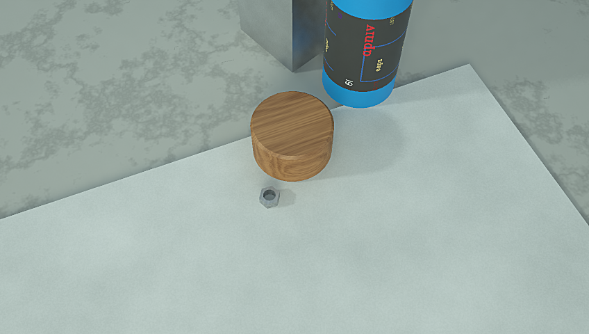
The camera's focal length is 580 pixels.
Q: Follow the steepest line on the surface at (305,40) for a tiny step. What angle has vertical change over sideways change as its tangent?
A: ~90°.
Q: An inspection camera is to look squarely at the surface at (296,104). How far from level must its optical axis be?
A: ~90°.
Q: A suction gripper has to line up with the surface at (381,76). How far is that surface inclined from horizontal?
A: ~90°.
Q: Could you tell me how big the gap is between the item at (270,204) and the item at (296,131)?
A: ~0.7cm.
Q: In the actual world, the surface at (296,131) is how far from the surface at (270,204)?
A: ~4.0cm.
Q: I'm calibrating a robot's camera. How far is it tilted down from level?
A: ~59°.
